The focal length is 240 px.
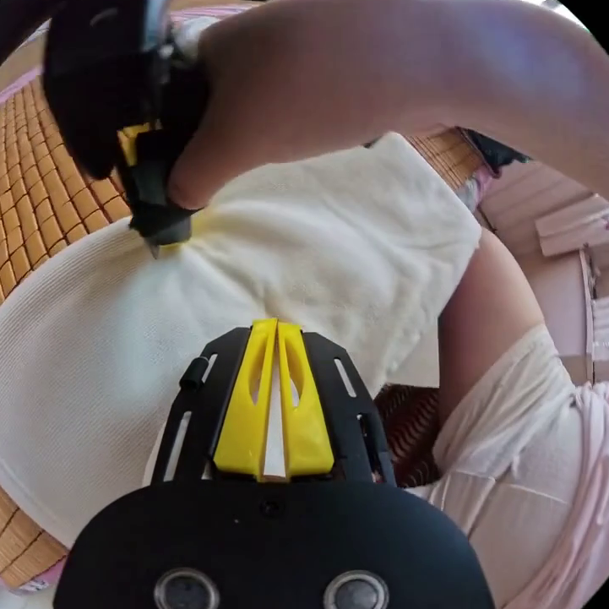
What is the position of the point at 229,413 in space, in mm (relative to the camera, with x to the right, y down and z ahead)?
(-24, 35, 70)

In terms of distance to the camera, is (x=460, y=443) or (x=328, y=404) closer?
(x=328, y=404)

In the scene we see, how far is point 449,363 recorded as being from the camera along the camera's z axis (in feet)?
1.31

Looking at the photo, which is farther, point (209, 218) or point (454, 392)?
point (454, 392)

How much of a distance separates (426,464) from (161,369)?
0.45 meters

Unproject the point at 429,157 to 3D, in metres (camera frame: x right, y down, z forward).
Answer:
(0.296, -0.344, 0.458)

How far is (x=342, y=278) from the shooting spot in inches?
9.43

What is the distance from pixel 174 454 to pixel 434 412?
51.5cm

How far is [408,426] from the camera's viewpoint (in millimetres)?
444

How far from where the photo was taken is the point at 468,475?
226 mm

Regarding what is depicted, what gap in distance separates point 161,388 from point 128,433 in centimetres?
4.8

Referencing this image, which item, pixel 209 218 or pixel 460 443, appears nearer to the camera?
pixel 209 218

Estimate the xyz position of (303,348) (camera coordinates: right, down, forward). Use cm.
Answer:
(0.0, 1.9, 10.3)

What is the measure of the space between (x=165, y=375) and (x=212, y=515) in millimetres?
153

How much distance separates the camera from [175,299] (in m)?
0.18

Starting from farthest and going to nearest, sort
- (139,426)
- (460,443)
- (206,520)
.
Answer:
(460,443), (139,426), (206,520)

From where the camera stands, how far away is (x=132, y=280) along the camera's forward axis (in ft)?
0.54

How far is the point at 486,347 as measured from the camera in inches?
13.25

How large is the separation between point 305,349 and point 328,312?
139 mm

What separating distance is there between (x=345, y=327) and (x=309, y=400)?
0.544 ft

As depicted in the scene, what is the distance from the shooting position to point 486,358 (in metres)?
0.33

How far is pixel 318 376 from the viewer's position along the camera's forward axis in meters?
0.09

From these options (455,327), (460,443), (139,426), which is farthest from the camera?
(455,327)
